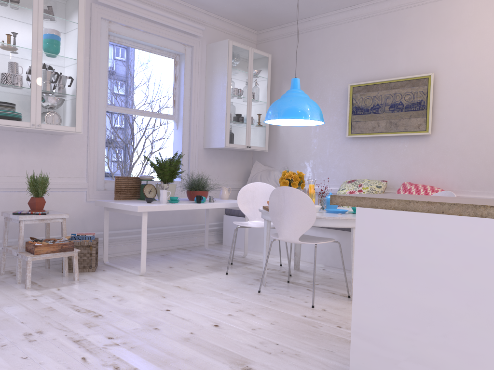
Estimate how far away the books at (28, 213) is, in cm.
352.5
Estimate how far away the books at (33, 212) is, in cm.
352.5
